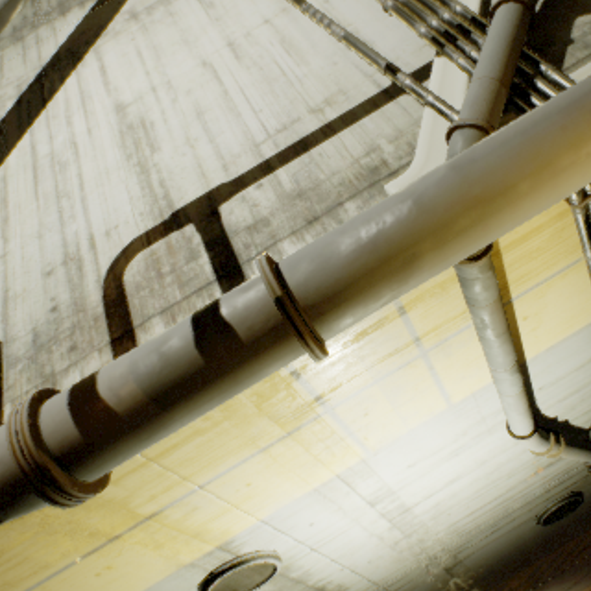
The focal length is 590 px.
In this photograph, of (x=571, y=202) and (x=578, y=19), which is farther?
(x=578, y=19)

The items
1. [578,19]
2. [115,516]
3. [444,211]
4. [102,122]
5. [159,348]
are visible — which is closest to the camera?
[444,211]

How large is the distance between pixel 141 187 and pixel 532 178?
337cm

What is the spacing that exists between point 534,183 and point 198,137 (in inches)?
126

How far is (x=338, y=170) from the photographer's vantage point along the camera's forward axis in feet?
13.9

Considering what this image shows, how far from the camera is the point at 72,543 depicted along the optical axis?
4716 millimetres

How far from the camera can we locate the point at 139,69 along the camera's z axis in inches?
252

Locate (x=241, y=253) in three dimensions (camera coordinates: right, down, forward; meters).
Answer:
(-0.36, -0.29, 4.17)

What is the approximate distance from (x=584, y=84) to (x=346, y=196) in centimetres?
166

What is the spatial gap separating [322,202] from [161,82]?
9.36ft

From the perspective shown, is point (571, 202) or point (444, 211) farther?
point (571, 202)

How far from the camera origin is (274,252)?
404 cm

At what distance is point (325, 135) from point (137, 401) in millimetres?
2492

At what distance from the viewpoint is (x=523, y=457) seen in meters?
6.94

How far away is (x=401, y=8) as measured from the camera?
15.8 feet

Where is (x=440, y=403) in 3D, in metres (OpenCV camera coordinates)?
(1.33, 0.98, 5.27)

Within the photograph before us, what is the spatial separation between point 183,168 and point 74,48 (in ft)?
11.4

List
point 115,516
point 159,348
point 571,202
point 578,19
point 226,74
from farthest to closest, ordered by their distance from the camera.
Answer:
point 226,74, point 115,516, point 578,19, point 571,202, point 159,348

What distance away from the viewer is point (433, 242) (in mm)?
2931

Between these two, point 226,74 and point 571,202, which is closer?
point 571,202

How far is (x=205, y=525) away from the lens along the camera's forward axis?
526cm

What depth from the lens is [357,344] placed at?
4221 millimetres

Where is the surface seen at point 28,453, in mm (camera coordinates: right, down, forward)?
(-1290, 773, 3066)
